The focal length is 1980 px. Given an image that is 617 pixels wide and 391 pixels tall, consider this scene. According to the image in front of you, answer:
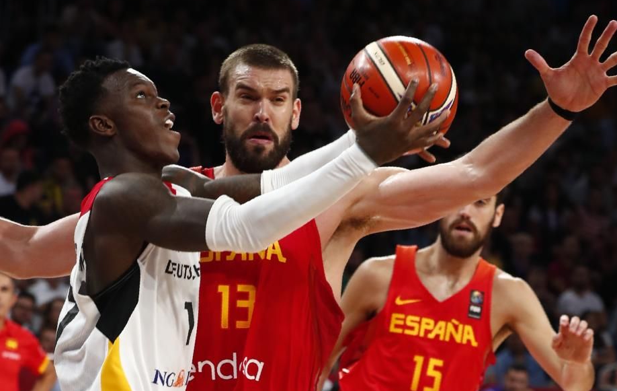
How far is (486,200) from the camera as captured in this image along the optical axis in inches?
456

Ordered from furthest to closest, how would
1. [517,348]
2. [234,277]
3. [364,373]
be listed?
[517,348] > [364,373] > [234,277]

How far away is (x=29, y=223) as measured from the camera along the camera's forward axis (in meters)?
16.9

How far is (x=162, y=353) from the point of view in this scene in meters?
6.12

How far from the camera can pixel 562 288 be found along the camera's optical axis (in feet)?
77.3

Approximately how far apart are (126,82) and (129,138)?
0.22 m

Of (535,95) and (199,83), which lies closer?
(199,83)

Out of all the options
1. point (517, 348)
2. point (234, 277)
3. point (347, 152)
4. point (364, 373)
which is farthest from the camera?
point (517, 348)

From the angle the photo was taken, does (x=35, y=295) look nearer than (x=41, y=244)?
No

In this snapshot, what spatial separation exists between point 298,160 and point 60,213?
11198mm

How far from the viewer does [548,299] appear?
2242cm

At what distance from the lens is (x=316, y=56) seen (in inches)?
1028

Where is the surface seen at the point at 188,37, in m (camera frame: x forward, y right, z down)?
(23.66, -1.43, -1.88)

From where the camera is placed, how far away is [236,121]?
26.0 ft

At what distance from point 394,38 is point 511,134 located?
56 centimetres

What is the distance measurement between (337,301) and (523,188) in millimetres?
20223

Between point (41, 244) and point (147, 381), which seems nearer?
point (147, 381)

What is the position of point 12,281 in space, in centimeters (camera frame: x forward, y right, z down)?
(1616, -241, 70)

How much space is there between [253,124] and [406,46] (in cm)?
117

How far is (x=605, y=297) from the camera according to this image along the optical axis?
2491cm

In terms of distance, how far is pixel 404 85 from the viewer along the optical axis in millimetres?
6475

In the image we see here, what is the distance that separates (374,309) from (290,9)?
16156 millimetres

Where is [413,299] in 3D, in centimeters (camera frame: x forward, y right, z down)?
(1106, 58, 58)
